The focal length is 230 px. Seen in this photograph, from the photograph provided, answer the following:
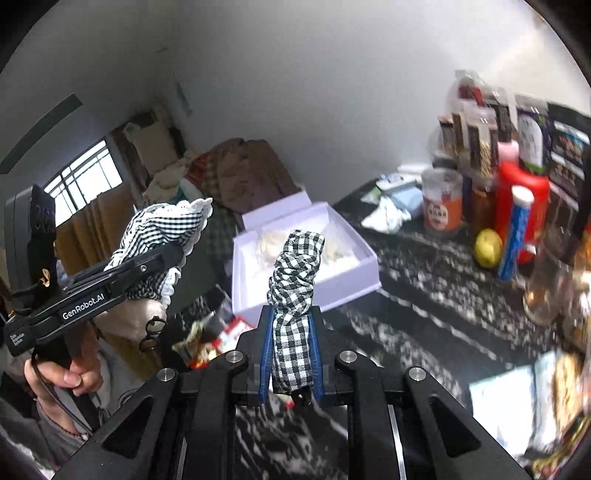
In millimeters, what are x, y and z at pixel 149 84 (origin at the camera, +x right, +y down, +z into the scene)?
(-1602, -1896, 1652)

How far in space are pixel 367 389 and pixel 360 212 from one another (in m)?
0.516

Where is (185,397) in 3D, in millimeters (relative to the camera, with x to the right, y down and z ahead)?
(-38, 52, 63)

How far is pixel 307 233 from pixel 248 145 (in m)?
0.975

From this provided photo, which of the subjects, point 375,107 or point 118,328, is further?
point 375,107

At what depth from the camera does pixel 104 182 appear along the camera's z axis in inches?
121.50

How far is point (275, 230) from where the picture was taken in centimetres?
49.5

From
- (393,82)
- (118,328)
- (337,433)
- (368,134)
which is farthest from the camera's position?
(368,134)

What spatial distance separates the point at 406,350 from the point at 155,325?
272mm

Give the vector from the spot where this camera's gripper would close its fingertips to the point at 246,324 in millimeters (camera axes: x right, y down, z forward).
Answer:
(-64, 63, 171)

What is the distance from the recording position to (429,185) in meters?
0.340

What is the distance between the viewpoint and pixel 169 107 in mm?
2174

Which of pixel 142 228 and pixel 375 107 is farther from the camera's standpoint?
pixel 375 107

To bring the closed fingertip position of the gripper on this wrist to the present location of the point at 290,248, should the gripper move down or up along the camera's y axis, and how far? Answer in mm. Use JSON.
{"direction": "up", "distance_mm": 39}

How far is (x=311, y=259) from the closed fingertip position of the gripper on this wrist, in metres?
0.034

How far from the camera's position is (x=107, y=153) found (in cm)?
288.3

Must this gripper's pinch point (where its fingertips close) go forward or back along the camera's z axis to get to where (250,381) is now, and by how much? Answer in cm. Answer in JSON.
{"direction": "back", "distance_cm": 5.9}

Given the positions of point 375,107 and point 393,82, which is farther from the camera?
point 375,107

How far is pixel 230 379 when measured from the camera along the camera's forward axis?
0.227 feet

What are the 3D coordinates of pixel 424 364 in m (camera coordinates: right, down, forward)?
(0.157, 0.133, 0.212)

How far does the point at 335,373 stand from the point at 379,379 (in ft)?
0.055

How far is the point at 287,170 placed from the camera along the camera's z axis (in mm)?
1109

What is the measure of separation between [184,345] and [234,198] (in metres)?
0.698

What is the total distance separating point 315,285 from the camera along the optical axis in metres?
0.308

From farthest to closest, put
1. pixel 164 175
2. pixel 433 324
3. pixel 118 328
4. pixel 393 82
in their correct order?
pixel 164 175 → pixel 393 82 → pixel 433 324 → pixel 118 328

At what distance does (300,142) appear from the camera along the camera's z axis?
0.901 m

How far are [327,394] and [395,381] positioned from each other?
0.026 metres
